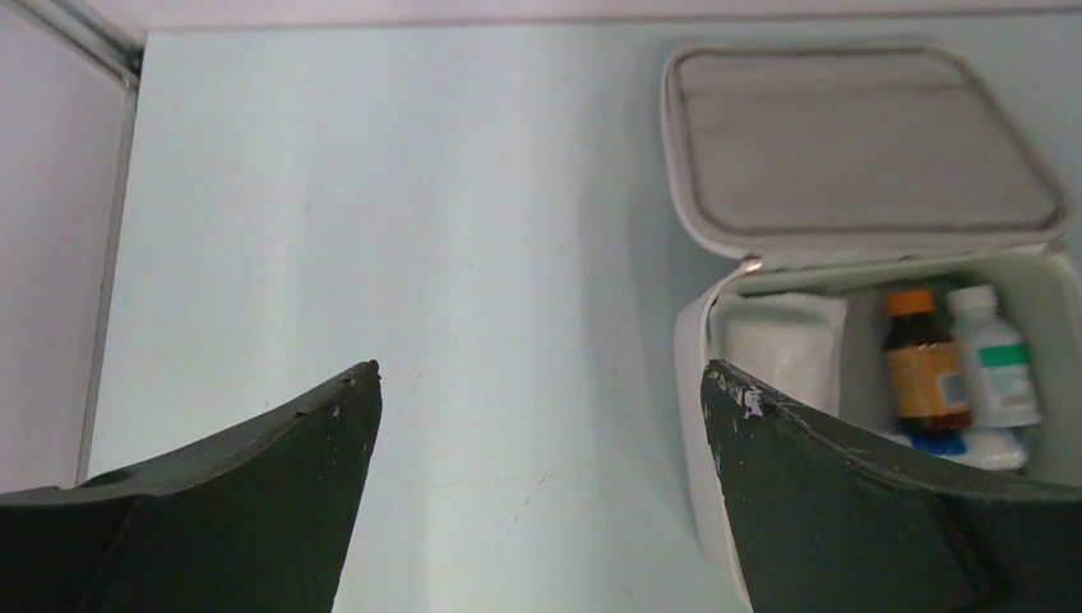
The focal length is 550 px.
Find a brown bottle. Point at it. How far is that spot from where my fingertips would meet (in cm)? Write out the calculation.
Where the fingertips would meet: pixel (539, 377), depth ≈ 14.9 cm
Brown bottle: pixel (921, 351), depth ≈ 38.5 cm
Ahead = object depth - fingertip depth = 38.5 - 14.9 = 23.6 cm
Right of the fingertips ≈ 26.8 cm
Down from the fingertips ≈ 1.3 cm
Total distance = √(ahead² + right² + down²) = √(23.6² + 26.8² + 1.3²) = 35.7 cm
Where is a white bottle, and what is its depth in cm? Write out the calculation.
Location: (997, 377)
Opposite edges: (976, 287), (1009, 427)
Span in pixels = √((1009 - 976)² + (427 - 287)²) = 144 px
Real span ≈ 10.0 cm
Depth = focal length × real span / span in pixels = 550 × 10.0 / 144 = 38.2 cm
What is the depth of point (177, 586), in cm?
6.8
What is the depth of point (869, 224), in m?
0.358
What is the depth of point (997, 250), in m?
0.354
